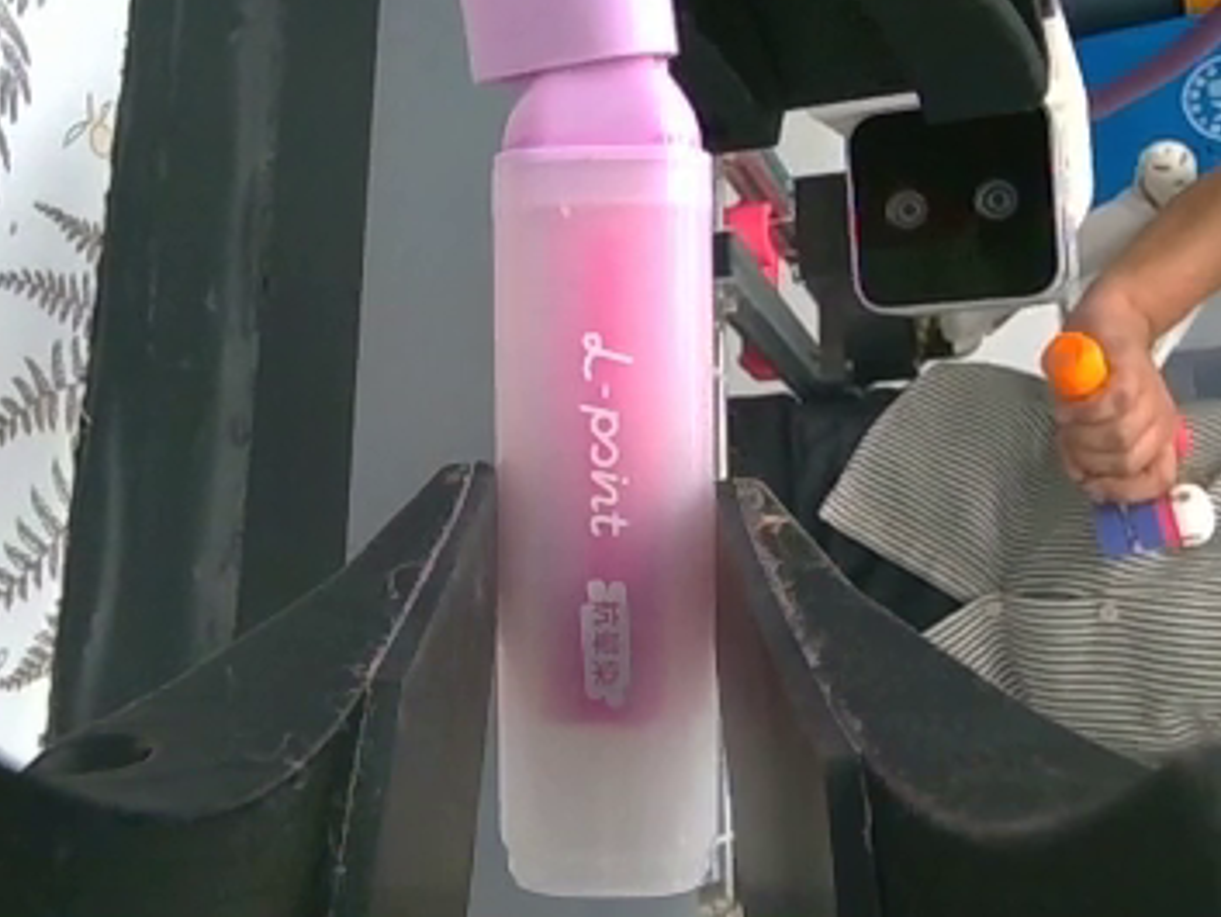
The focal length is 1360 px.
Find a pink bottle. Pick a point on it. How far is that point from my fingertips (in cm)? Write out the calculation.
Where the fingertips would meet: at (600, 509), depth ≈ 14.9 cm
Pink bottle: at (607, 185), depth ≈ 13.9 cm
Forward = object depth − fingertip depth = 13.9 − 14.9 = -1.0 cm
Right of the fingertips ≈ 0.1 cm
Down from the fingertips ≈ -3.4 cm
Total distance = √(forward² + right² + down²) = √((-1.0)² + 0.1² + (-3.4)²) = 3.5 cm
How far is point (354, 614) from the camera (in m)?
0.100
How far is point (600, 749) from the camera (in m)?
0.141
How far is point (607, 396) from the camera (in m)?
0.140
